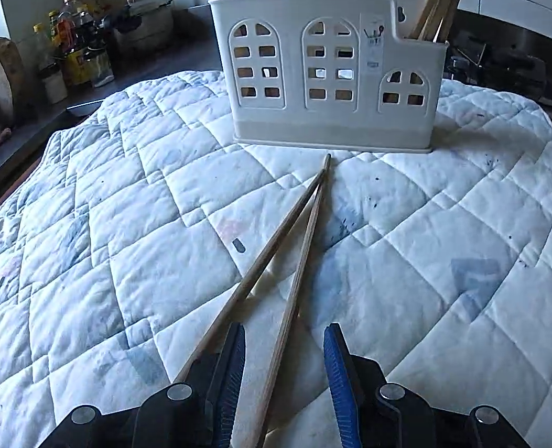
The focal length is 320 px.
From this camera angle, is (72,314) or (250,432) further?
(72,314)

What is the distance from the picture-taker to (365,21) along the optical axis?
20.1cm

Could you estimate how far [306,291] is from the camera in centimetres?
17.8

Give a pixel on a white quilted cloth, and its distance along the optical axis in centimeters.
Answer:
(465,231), 20.0 centimeters

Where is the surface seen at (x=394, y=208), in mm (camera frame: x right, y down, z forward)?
(85, -12, 222)

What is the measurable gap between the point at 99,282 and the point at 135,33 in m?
0.879

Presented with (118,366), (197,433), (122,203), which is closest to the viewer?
(197,433)

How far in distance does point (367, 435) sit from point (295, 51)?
0.833 ft

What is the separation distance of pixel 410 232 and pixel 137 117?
38.0 cm

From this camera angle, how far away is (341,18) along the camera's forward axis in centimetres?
20.4

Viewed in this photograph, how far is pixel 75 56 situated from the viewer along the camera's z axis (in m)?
0.653

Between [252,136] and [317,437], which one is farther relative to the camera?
[252,136]

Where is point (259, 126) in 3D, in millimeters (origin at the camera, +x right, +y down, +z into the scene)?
(-16, -92, 294)

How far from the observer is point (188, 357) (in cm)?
15.3

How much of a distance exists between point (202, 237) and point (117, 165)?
0.167 m

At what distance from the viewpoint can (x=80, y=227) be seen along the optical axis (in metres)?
0.243

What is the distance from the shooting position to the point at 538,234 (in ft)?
0.621

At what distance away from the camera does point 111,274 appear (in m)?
0.202
